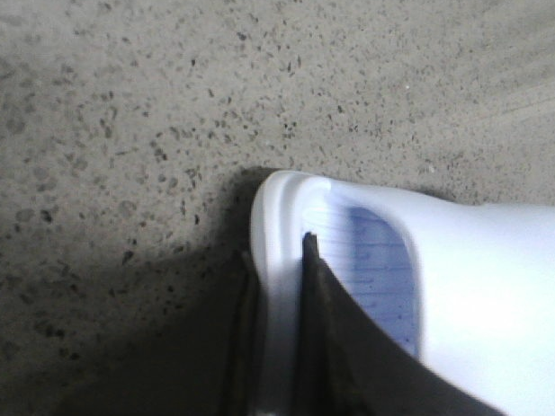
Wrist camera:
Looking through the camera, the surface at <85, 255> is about 4.2 in away.
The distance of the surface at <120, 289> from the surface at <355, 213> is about 3.3 in.
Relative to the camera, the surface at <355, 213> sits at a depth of 6.2 in.
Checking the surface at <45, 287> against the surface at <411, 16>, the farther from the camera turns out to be the surface at <411, 16>.
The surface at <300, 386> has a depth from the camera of 4.1 in.
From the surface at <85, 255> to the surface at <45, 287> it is 0.4 in.
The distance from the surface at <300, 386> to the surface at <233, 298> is 1.1 in.
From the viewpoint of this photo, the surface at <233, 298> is 3.8 in away.
